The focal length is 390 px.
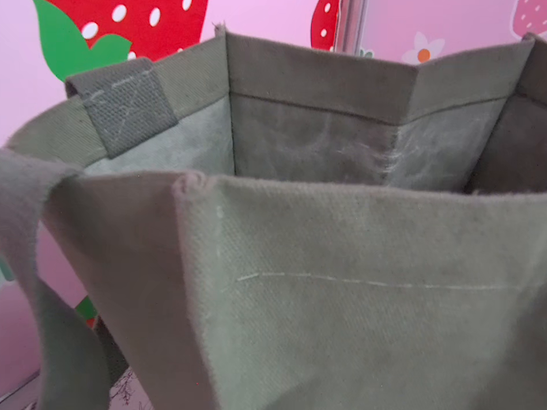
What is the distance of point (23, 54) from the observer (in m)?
0.275

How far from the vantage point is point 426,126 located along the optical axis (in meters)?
0.216

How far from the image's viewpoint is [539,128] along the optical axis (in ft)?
0.748

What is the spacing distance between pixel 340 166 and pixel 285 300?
140 millimetres

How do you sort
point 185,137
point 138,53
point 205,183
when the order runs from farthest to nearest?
1. point 138,53
2. point 185,137
3. point 205,183

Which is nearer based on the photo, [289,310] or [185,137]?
[289,310]

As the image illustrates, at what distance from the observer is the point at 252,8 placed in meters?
0.455

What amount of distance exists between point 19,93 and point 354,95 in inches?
9.49

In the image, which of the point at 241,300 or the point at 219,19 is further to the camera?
the point at 219,19

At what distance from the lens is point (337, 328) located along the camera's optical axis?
0.100 metres

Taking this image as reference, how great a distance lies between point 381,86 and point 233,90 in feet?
0.258

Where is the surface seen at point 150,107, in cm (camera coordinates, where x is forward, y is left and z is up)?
(18.0, 5.7, 4.2)

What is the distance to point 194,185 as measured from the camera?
0.073m

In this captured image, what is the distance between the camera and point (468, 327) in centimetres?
10.3

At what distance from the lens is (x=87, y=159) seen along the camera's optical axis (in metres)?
0.162

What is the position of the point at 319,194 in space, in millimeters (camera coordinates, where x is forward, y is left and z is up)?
(83, -9, 2)

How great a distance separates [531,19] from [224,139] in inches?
19.67

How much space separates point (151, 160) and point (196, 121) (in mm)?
32

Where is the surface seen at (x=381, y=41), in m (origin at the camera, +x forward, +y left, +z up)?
(0.625, -0.171, 0.241)

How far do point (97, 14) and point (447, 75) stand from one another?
0.266 metres

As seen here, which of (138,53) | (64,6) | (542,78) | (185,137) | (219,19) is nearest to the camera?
(185,137)

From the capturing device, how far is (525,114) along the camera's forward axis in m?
0.235
